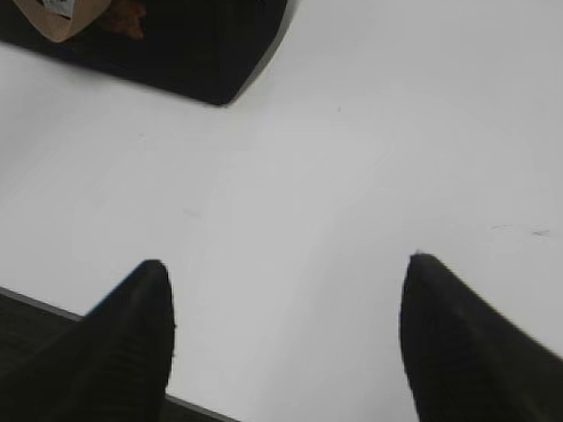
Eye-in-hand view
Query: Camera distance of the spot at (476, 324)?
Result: ~9.0 centimetres
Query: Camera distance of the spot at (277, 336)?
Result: ~34.3 centimetres
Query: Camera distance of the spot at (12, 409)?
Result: ~7.0 centimetres
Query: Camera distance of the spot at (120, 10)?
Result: ~39.8 centimetres
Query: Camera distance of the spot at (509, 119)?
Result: ~43.9 centimetres
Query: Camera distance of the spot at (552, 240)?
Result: ~38.1 centimetres
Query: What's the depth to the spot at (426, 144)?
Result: ~42.5 centimetres
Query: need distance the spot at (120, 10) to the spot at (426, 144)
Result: ~24.4 centimetres
